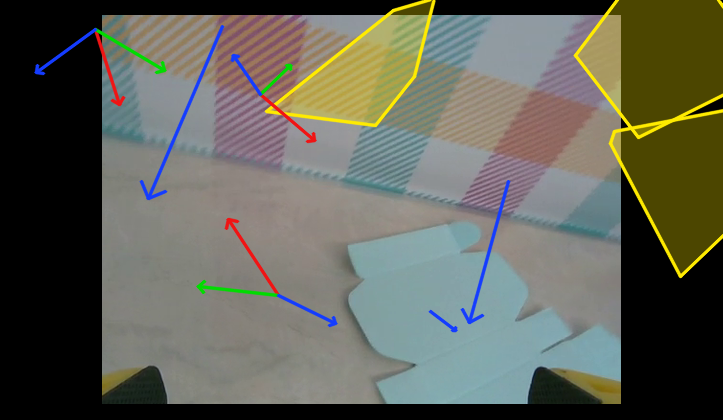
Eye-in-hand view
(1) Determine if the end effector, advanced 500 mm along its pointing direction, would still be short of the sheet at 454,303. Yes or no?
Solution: no
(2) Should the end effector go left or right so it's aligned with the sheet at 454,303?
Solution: right
